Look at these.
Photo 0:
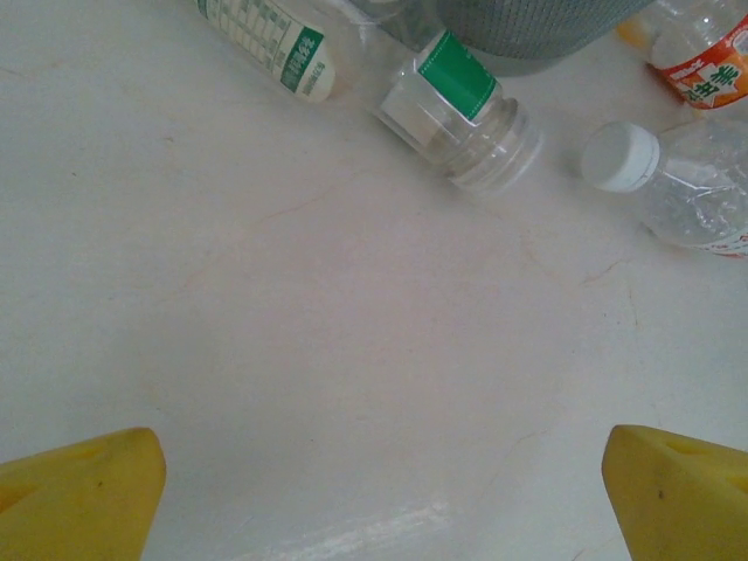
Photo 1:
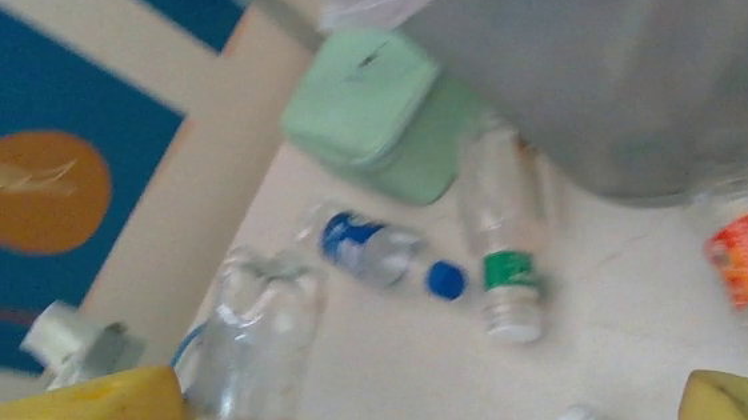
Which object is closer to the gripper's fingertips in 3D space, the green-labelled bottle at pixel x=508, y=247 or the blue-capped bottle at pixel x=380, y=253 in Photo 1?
green-labelled bottle

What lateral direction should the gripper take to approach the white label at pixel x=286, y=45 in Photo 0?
left

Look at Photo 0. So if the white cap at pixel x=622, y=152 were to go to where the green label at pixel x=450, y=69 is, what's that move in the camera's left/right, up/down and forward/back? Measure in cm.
left: 8.6, up: 1.6, back: 4.7

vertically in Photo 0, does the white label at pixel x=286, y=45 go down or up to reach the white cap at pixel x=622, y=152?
down

